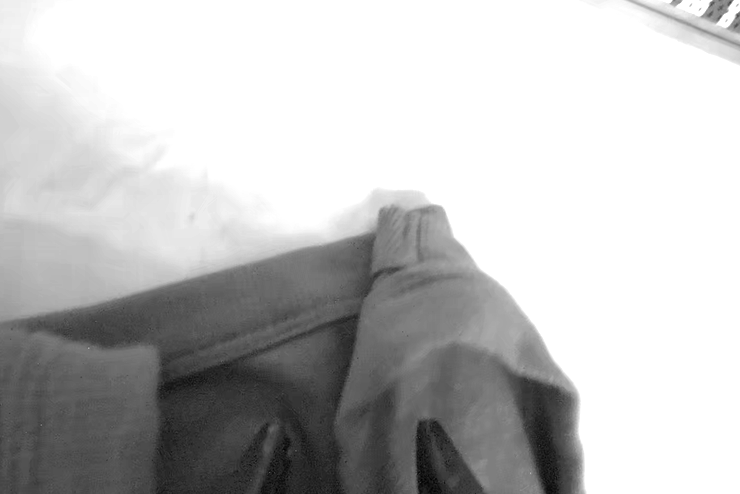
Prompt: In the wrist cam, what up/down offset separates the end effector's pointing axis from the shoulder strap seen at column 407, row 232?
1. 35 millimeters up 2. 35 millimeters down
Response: 1

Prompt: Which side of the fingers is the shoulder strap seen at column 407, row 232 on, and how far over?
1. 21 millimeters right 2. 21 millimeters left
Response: 1

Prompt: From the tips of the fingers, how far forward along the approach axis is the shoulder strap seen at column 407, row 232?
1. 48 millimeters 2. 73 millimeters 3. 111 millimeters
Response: 1

